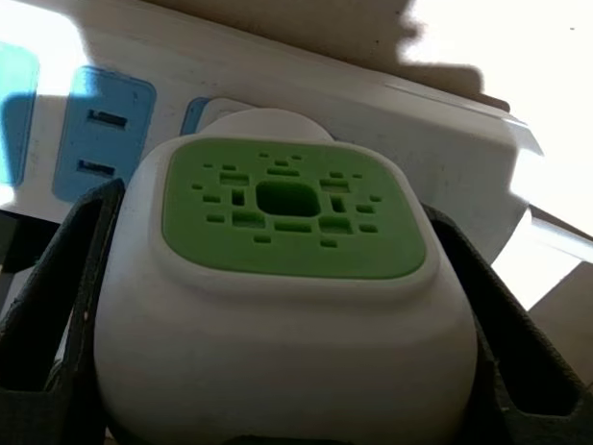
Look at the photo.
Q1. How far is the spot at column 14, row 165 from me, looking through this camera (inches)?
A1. 6.0 in

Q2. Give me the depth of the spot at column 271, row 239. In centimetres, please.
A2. 8.4 cm

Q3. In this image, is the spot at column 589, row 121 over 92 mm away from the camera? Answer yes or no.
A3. yes

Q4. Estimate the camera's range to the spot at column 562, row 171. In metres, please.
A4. 0.188 m

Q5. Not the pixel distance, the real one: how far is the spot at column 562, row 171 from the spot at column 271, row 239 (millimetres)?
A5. 131 mm

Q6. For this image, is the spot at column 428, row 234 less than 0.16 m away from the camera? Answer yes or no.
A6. yes

